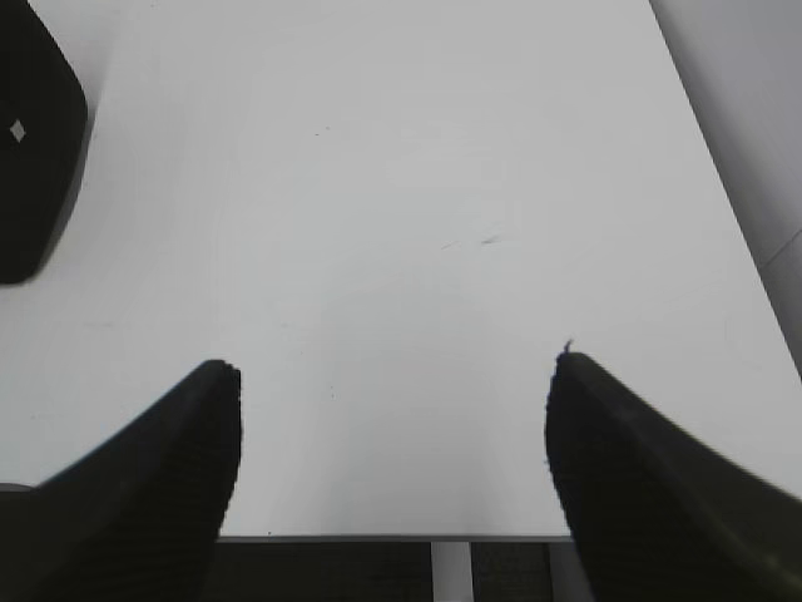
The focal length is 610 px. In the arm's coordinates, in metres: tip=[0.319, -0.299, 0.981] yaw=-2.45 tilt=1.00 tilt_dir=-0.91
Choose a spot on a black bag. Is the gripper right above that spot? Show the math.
Black bag: pixel (38, 151)
Spot straight below the gripper: (364, 569)
Error right in the image ≈ -0.204 m
Error up in the image ≈ 0.229 m
Image right, in the arm's axes = (cos(yaw), sin(yaw)) = (cos(-2.45), sin(-2.45)) = (-0.770, -0.638)
Image up, in the arm's axes = (-sin(yaw), cos(yaw)) = (0.638, -0.770)
Move = error right × image right + error up × image up = -0.204 × (-0.770, -0.638) + 0.229 × (0.638, -0.770) = (0.303, -0.046) m
Goal = tip + move = (0.319, -0.299) + (0.303, -0.046) = (0.622, -0.345) m
Distance to move = √(0.303² + (-0.046)²) = 0.306 m
Lined up (within 0.02 m)? 0.306 ≥ 0.02, so no
